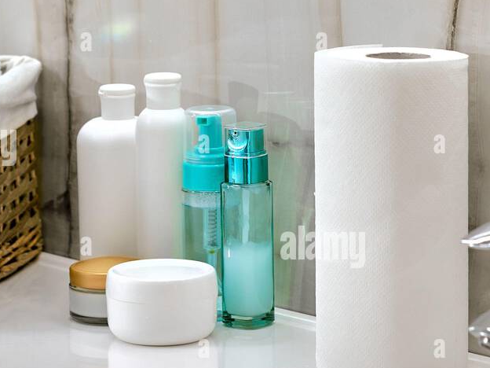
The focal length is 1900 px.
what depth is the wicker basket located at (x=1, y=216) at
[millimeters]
1562 millimeters
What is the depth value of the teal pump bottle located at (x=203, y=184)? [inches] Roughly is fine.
57 inches
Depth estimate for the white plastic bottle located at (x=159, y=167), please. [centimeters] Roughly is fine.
147 centimeters
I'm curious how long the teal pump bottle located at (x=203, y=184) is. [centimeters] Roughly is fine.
16 centimeters
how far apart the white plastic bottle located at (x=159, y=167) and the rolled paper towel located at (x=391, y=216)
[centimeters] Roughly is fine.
28 centimeters
